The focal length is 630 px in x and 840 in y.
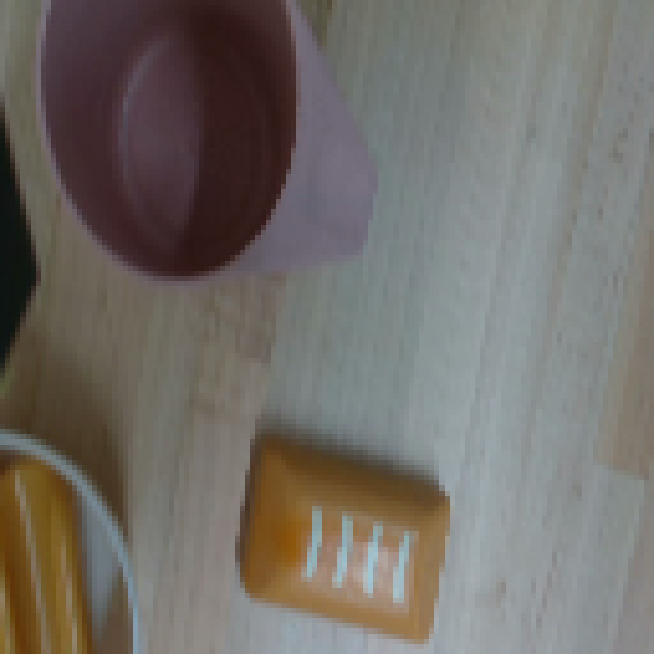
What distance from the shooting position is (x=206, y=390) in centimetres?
29.1

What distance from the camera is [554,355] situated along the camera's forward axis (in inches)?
11.62

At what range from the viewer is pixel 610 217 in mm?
294

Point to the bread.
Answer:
(344, 539)

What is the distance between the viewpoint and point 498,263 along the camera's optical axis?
292 mm

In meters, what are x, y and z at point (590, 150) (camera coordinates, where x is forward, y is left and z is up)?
(0.293, -0.121, 0.060)

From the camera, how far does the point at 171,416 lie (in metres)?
0.290

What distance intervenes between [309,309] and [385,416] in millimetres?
52

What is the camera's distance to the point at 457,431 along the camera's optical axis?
297mm

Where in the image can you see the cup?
(191, 130)

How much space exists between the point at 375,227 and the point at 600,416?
126 millimetres

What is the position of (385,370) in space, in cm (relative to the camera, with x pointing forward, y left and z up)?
(29.2, -2.7, -1.6)

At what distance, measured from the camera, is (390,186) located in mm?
286

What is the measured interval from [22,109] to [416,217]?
0.585ft

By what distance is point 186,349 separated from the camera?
28.9 centimetres

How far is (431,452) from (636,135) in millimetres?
144
